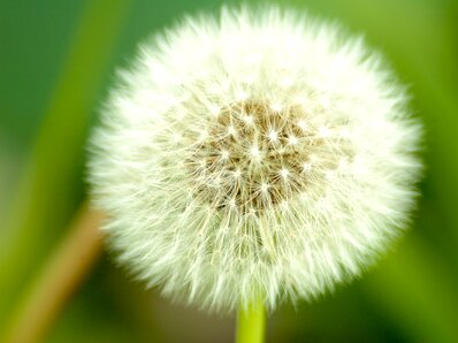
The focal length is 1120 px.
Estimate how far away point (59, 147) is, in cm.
19.9
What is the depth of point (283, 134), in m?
0.150
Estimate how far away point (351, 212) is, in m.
0.153
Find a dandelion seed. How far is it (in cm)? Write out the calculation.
Pixel: (252, 159)
Edge pixels: (93, 191), (418, 127)
Size in pixels = sqrt((418 - 93)^2 + (191 - 127)^2) = 331 px
Physical size: about 4.5 cm
Depth = focal length * physical size / size in pixels = 1120 * 4.5 / 331 = 15.2 cm
